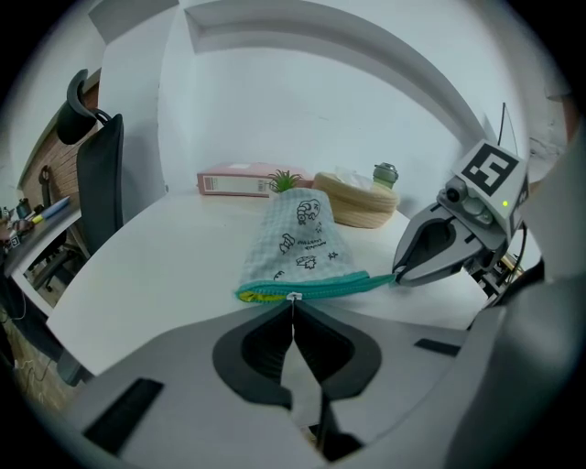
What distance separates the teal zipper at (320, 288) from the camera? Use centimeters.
13.0 centimeters.
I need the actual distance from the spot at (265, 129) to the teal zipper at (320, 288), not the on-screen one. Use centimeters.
62.2 centimeters.
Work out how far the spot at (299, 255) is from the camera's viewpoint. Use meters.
0.170 meters.
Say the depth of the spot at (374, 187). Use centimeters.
30.5 centimeters.
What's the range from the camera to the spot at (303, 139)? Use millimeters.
528 millimeters.
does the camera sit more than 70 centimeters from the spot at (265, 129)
No.
